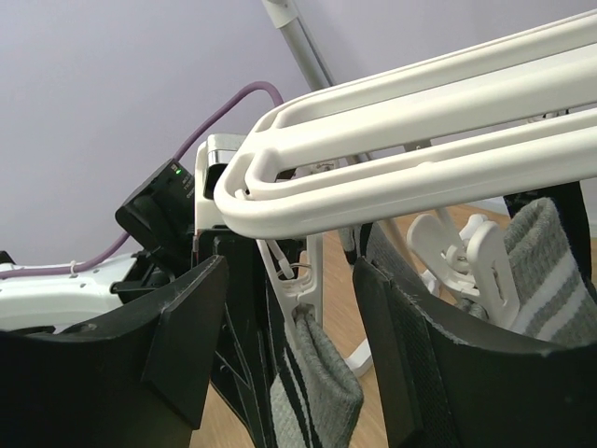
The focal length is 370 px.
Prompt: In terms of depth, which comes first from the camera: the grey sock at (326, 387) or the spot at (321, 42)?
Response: The grey sock at (326, 387).

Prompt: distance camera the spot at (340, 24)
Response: Around 73.2 centimetres.

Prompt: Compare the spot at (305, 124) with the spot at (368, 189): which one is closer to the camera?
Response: The spot at (368, 189).

